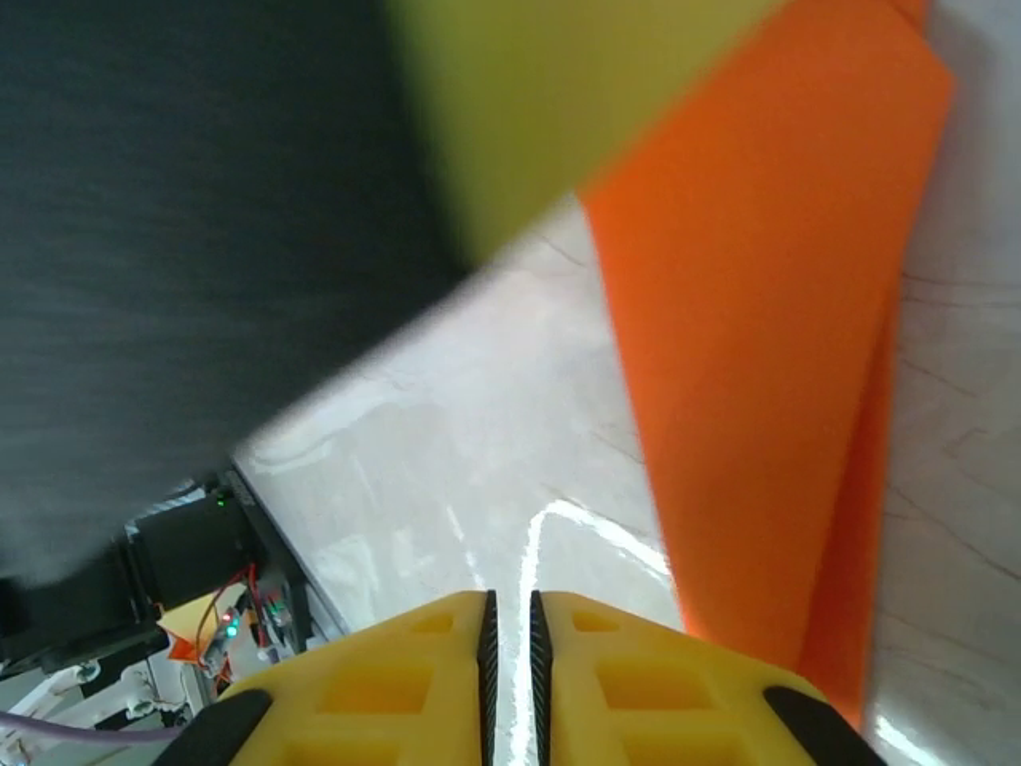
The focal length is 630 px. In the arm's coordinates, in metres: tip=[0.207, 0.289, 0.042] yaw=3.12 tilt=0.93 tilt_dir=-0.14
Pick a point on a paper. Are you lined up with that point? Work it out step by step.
Paper: at (766, 353)
Where the gripper would land if it went straight down: (655, 544)
Offset right in the picture ≈ 0.016 m
Offset up in the picture ≈ 0.039 m
Picture right, in the arm's axes = (cos(yaw), sin(yaw)) = (cos(3.12), sin(3.12)) = (-1.000, 0.022)
Picture up, in the arm's axes = (-sin(yaw), cos(yaw)) = (-0.022, -1.000)
Move = offset right × picture right + offset up × picture up = 0.016 × (-1.000, 0.022) + 0.039 × (-0.022, -1.000) = (-0.017, -0.039) m
New position = tip + move = (0.207, 0.289) + (-0.017, -0.039) = (0.190, 0.250) m
Length of the move = √((-0.017)² + (-0.039)²) = 0.043 m
Lined up (within 0.02 m)? 0.043 ≥ 0.02, so no
